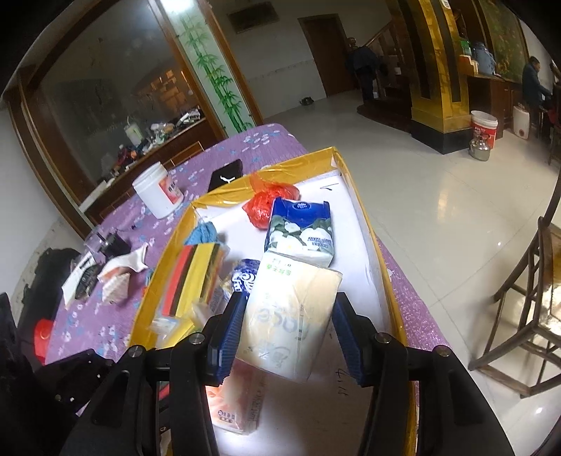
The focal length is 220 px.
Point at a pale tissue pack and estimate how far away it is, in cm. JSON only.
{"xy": [291, 301], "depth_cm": 11.0}
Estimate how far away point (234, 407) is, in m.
0.10
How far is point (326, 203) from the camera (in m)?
0.21
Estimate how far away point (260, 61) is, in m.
3.10
